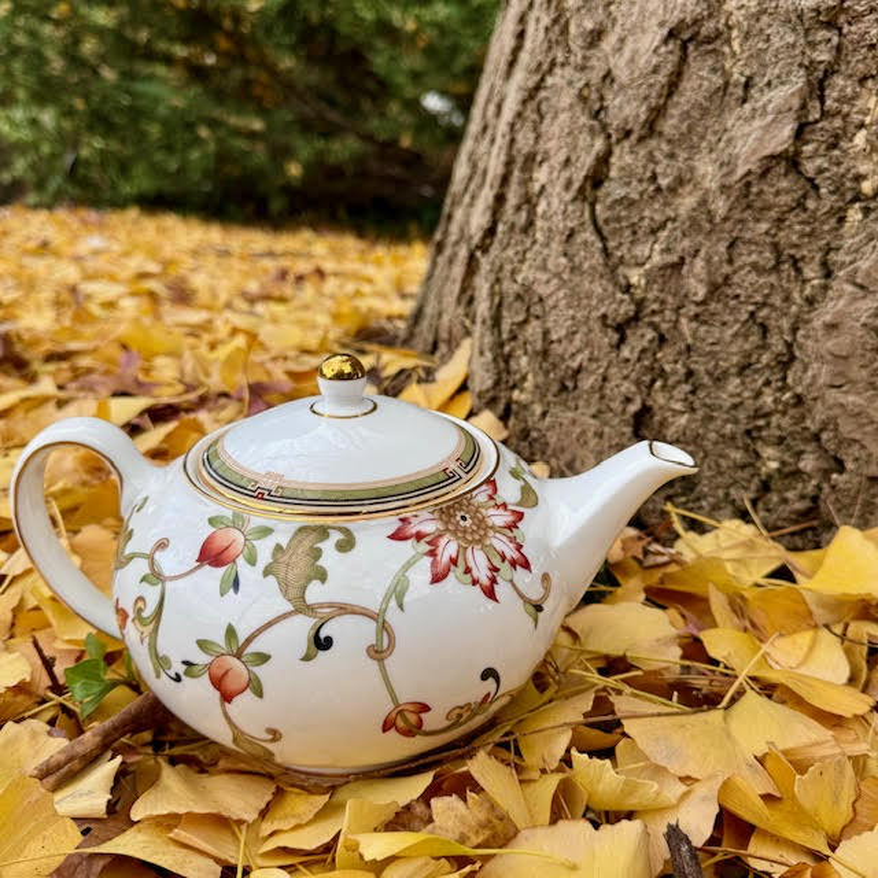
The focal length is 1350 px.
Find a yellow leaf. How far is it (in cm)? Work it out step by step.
Location: (339, 810)
Endpoints: (259, 851), (431, 771)
Size in the image = √((431 − 259)² + (851 − 771)²) = 190 px
Actual size ≈ 6.3 cm
Depth = focal length × actual size ÷ size in the image = 1350 × 6.3 ÷ 190 = 44.8 cm
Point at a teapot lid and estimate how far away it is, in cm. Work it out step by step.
Location: (340, 453)
Endpoints: (184, 464), (494, 447)
Size in the image = √((494 − 184)² + (464 − 447)²) = 310 px
Actual size ≈ 10.3 cm
Depth = focal length × actual size ÷ size in the image = 1350 × 10.3 ÷ 310 = 44.9 cm
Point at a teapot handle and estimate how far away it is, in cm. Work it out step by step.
Location: (39, 516)
Endpoints: (66, 601), (77, 417)
Size in the image = √((77 − 66)² + (601 − 417)²) = 184 px
Actual size ≈ 6.6 cm
Depth = focal length × actual size ÷ size in the image = 1350 × 6.6 ÷ 184 = 48.4 cm
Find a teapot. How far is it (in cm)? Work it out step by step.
Location: (336, 568)
Endpoints: (45, 579), (693, 469)
Size in the image = √((693 − 45)² + (579 − 469)²) = 657 px
Actual size ≈ 21.3 cm
Depth = focal length × actual size ÷ size in the image = 1350 × 21.3 ÷ 657 = 43.8 cm
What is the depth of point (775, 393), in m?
0.573
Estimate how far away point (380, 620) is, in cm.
42.3
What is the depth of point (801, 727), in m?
0.469
